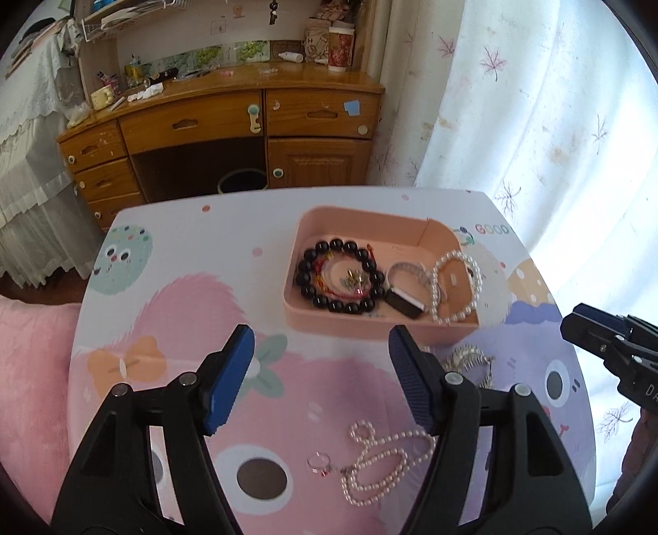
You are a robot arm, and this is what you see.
Along the viewing direction, how far away is the spot at pixel <405, 47>?
=> 48.6cm.
Estimate the real-world distance between the spot at pixel <259, 280> and the spot at pixel <181, 190>.
=> 109.8cm.
Depth of the spot at pixel <269, 238> from the viewer?
=> 30.1cm.
From this vantage point, how far off is the spot at pixel <357, 240>?
=> 30.5cm.
For this image, determine the depth of the spot at pixel <181, 190>.
=> 108.6cm.
